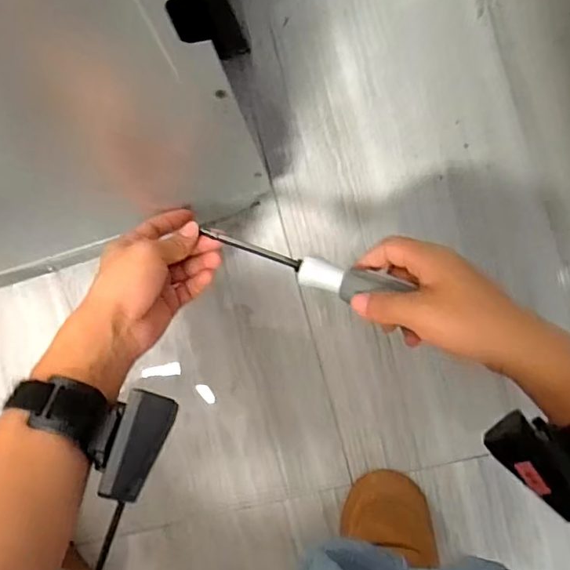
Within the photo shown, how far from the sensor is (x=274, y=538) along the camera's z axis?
0.568m

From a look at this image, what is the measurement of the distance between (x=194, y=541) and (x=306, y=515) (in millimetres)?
123

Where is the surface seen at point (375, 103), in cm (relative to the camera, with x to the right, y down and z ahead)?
(8.6, -17.4, 51.2)

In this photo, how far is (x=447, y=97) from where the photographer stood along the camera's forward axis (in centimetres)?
50.9

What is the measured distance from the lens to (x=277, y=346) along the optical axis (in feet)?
1.805

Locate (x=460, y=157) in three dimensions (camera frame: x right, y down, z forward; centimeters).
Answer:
(16.8, -12.2, 51.2)

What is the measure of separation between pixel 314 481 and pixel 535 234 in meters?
0.336

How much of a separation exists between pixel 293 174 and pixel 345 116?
0.243 feet

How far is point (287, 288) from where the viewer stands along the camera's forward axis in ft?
1.768

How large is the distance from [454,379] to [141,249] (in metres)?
0.329

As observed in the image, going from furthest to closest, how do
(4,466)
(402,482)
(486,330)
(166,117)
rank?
(402,482) > (166,117) > (486,330) > (4,466)

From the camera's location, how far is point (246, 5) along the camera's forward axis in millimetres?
507

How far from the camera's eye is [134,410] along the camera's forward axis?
350 millimetres

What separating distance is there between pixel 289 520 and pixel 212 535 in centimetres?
8.4

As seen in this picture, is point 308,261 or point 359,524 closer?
point 308,261

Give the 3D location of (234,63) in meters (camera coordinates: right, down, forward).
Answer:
(-0.048, -0.212, 0.511)

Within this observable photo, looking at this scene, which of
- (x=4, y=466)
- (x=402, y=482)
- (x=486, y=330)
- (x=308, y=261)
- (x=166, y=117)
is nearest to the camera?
(x=4, y=466)

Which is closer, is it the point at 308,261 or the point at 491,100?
the point at 308,261

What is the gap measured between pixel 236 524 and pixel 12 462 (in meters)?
0.325

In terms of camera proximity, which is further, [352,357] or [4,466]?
[352,357]

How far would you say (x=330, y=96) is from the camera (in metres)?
0.515

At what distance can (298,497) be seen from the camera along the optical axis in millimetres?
567

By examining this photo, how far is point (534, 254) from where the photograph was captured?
1.717ft
